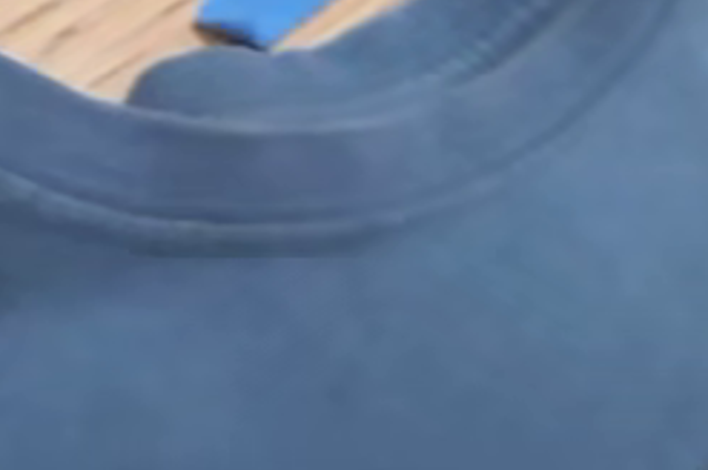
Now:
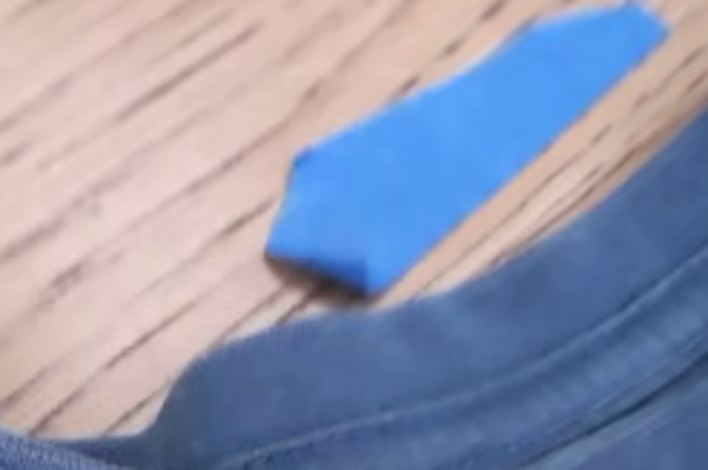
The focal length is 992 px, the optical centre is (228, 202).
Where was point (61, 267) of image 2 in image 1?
[60, 28]
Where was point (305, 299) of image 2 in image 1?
[217, 50]
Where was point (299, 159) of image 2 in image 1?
out of view
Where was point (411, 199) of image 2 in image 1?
out of view
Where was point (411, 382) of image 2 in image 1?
[275, 83]
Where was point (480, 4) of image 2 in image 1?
out of view
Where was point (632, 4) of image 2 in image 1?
out of view
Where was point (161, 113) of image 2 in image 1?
out of view
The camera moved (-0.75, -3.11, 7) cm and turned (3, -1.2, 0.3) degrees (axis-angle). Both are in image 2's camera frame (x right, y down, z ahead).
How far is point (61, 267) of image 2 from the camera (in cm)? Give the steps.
Same point in image 1: (60, 28)
Lens distortion: small
Corrected for the turn = (60, 28) rotated by (-3, 1.2, -0.3) degrees = (82, 82)
Shift in y = 82 - 267 = -185 px
Pixels from centre = 82 - 202 = -120 px
Depth = (focal length * move down - pixels from centre * move ahead) / shift = (992 * (-3.11) - (-120) * 7) / (-185) = (-3085.12 - (-840)) / (-185) = -2245.12 / (-185) = 12.1 cm
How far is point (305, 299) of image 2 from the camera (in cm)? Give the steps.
Same point in image 1: (217, 50)
Lens distortion: small
Corrected for the turn = (217, 50) rotated by (-3, 1.2, -0.3) degrees = (237, 103)
Shift in y = 103 - 299 = -196 px
Pixels from centre = 103 - 202 = -99 px
Depth = (focal length * move down - pixels from centre * move ahead) / shift = (992 * (-3.11) - (-99) * 7) / (-196) = (-3085.12 - (-693)) / (-196) = -2392.12 / (-196) = 12.2 cm
